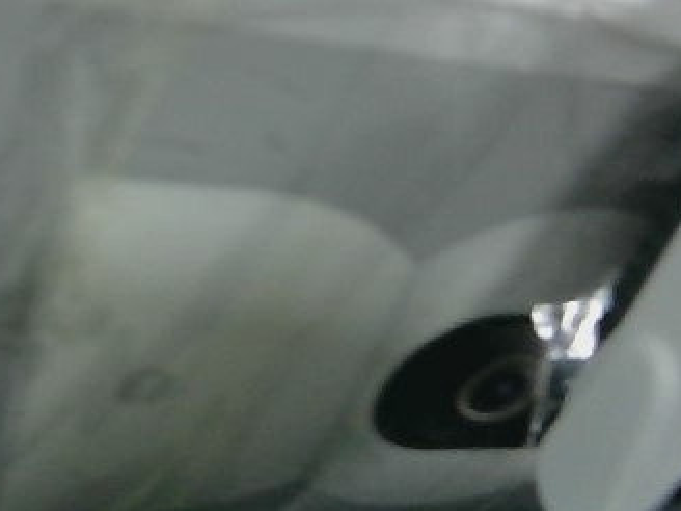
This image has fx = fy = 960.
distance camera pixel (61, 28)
6.6 centimeters
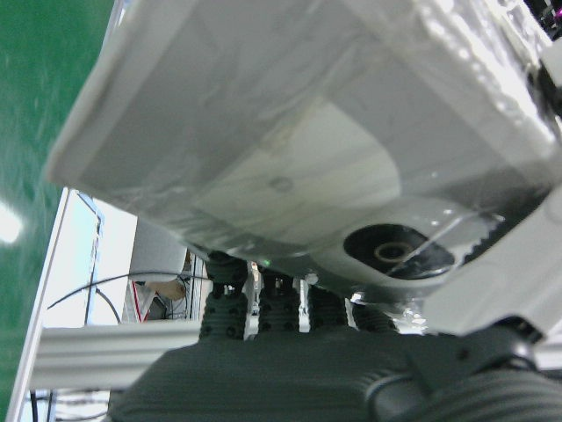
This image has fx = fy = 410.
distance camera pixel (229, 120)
7.6 centimeters
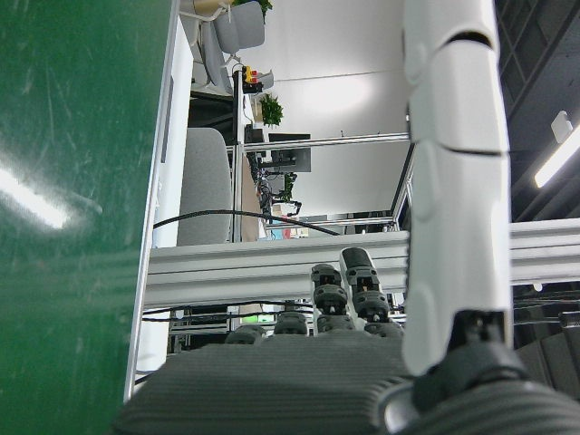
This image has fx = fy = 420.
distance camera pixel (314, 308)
21.7 centimeters
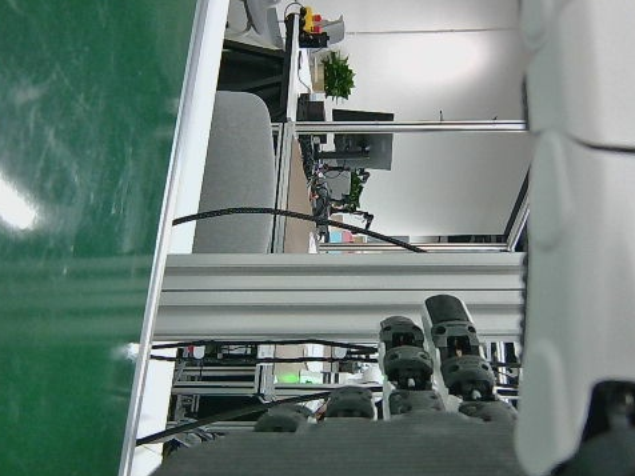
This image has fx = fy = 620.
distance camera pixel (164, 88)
34.2 centimeters
